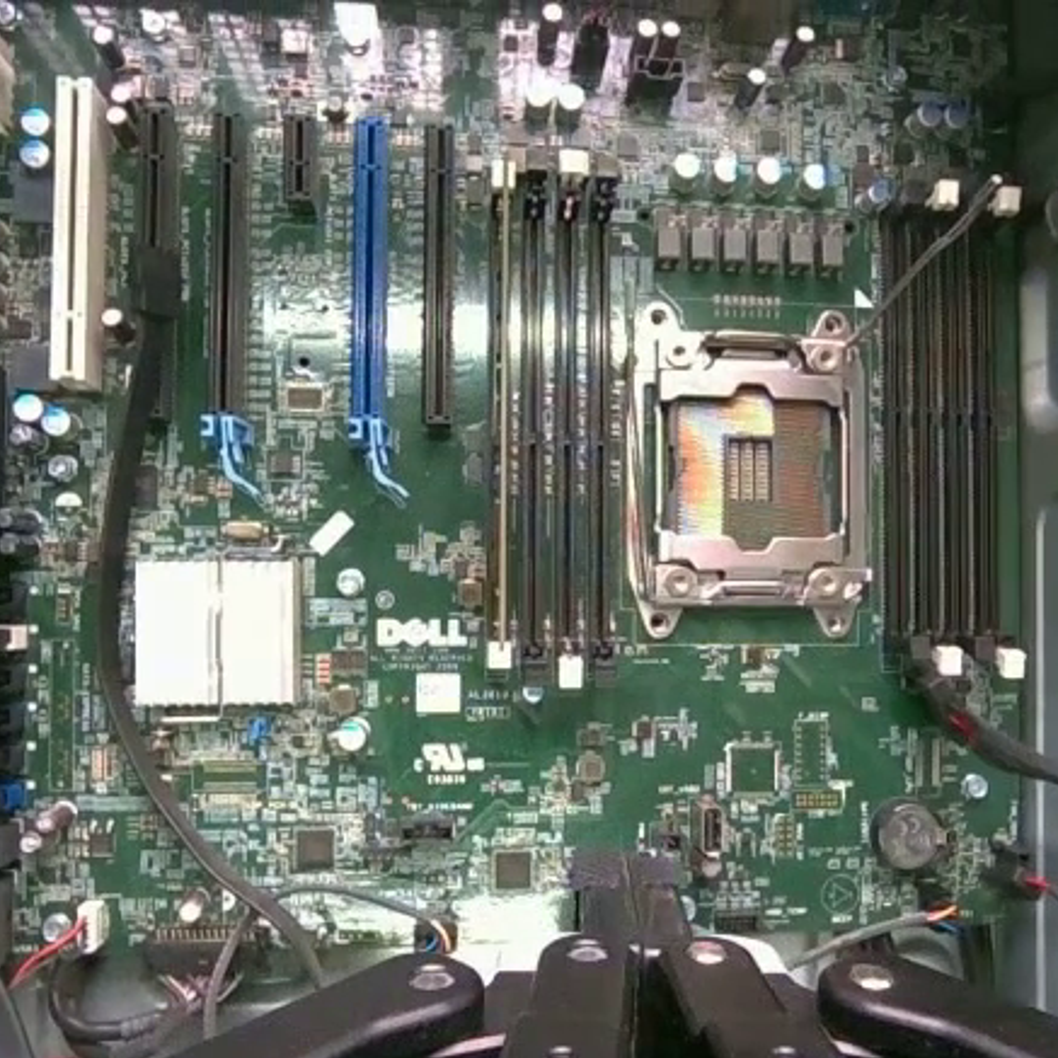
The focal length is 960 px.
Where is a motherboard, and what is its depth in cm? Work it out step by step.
Position in the image: (562, 509)
Edge pixels: (7, 473), (1014, 466)
Span in pixels = √((1014 − 7)² + (473 − 466)²) = 1007 px
True span ≈ 31.0 cm
Depth = focal length × true span ÷ span in pixels = 960 × 31.0 ÷ 1007 = 29.6 cm
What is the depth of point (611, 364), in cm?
29.6
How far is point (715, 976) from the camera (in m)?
0.104
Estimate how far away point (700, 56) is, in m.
0.303
